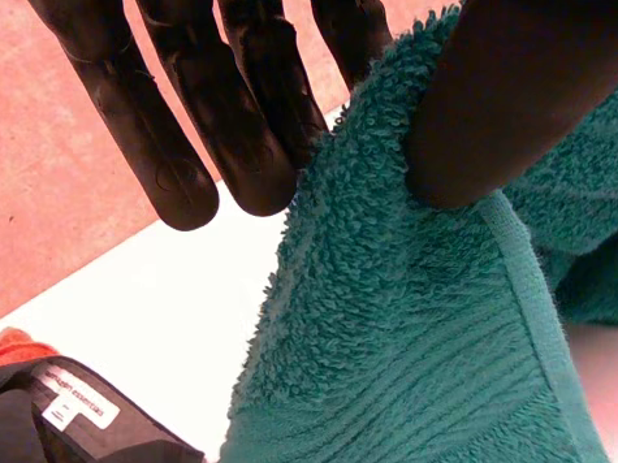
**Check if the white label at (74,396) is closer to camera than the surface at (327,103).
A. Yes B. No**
A. Yes

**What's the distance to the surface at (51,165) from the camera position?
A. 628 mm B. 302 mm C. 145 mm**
A. 628 mm

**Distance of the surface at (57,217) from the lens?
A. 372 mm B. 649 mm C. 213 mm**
B. 649 mm

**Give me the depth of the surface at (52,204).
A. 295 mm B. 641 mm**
B. 641 mm

